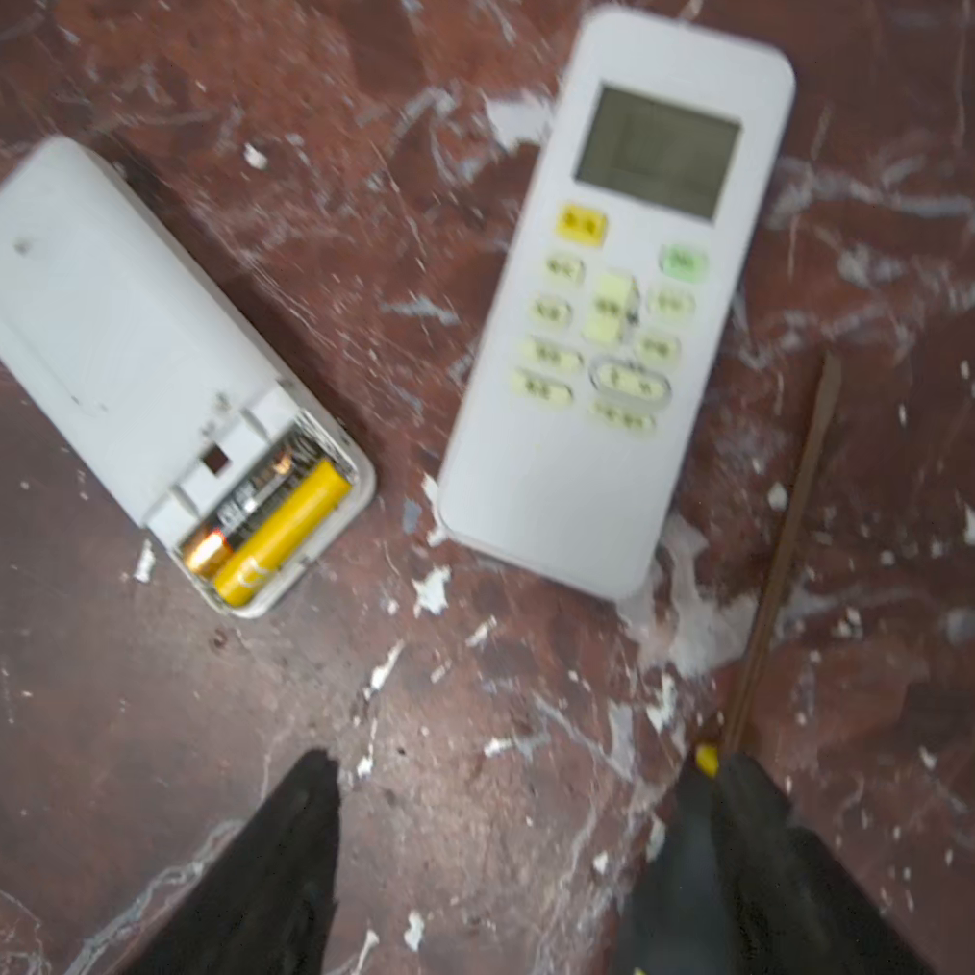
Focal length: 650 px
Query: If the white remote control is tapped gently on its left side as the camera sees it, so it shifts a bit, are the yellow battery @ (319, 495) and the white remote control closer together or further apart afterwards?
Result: further apart
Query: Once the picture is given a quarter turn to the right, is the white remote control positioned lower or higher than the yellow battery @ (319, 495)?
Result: lower
